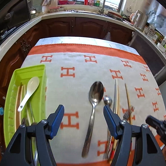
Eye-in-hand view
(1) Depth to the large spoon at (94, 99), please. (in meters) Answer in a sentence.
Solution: From the lens, the large spoon at (94, 99) is about 0.201 m away.
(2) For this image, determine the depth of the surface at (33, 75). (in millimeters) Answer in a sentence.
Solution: The range from the camera to the surface at (33, 75) is 217 mm.
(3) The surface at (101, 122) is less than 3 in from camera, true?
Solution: No.
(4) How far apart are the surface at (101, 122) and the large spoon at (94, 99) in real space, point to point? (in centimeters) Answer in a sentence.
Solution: The distance from the surface at (101, 122) to the large spoon at (94, 99) is 6.3 cm.
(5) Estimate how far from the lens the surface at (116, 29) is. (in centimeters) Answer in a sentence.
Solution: The camera is separated from the surface at (116, 29) by 71.8 cm.
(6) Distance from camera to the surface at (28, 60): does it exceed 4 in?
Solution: Yes.
